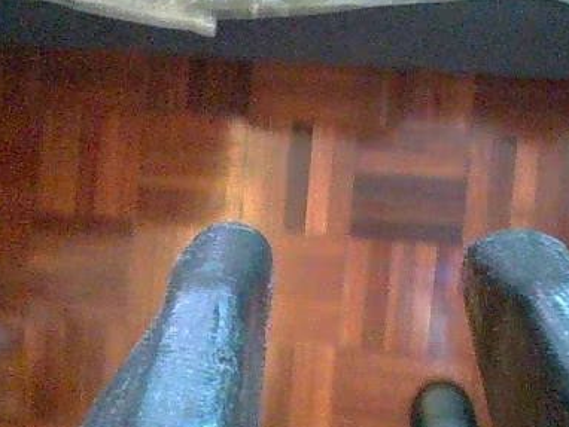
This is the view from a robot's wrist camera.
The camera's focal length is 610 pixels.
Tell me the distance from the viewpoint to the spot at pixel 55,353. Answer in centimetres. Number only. 72.3
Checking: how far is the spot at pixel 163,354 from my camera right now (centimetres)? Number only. 6.4
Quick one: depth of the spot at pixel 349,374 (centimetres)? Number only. 66.8
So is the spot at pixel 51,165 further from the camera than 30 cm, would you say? yep
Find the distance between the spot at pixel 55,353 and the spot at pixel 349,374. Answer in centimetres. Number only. 34.6
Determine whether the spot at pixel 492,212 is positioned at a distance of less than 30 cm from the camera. nope
